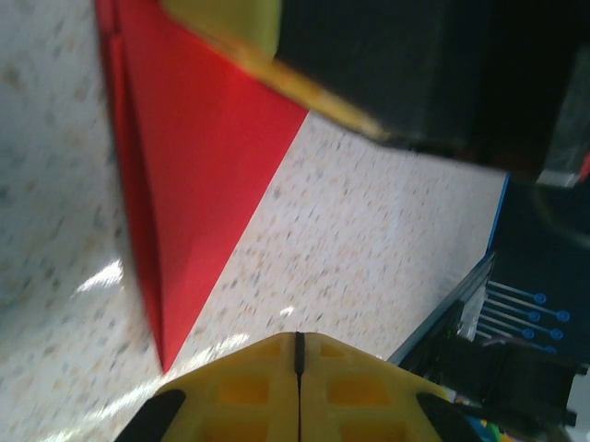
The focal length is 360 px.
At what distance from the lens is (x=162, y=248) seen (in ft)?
0.36

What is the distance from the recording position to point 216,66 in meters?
0.11

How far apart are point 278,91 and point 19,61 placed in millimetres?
77

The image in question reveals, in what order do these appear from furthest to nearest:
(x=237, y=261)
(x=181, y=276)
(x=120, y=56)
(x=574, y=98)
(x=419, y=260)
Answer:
(x=419, y=260) > (x=237, y=261) > (x=181, y=276) > (x=120, y=56) > (x=574, y=98)

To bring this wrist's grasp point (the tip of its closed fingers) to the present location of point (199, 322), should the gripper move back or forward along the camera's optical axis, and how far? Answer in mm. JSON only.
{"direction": "forward", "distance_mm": 40}

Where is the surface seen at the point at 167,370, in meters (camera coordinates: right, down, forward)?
(-0.045, 0.053, 0.126)

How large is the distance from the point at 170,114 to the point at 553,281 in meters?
0.72

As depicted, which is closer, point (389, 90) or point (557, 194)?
point (389, 90)

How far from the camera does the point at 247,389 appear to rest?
0.232 ft

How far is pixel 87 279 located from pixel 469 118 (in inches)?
4.07

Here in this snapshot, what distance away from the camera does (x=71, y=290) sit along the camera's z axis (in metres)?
0.09

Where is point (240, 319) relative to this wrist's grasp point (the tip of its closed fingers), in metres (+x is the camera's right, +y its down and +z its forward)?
(-0.024, 0.007, 0.058)

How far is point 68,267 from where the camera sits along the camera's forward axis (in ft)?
0.30

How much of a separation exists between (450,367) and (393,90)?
1.357 ft

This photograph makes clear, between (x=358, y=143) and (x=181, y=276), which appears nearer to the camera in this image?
(x=181, y=276)

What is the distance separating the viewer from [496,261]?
2.182 feet

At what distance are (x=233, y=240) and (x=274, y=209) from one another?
0.02 m

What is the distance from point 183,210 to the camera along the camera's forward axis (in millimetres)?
113

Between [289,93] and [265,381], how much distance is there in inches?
3.45

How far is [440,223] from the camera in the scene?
341mm

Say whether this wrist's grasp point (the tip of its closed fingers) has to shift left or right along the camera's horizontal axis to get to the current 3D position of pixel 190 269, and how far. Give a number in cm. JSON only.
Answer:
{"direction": "left", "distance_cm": 3.7}

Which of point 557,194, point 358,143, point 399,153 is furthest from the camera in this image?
point 557,194

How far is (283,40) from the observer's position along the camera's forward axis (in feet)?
0.22

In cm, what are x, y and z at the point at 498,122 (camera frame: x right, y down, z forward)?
(4.3, -2.1, 7.5)

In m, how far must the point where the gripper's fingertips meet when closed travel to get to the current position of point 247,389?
0.03

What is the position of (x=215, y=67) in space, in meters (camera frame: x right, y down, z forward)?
(-0.024, -0.046, 0.108)

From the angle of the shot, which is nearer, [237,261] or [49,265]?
[49,265]
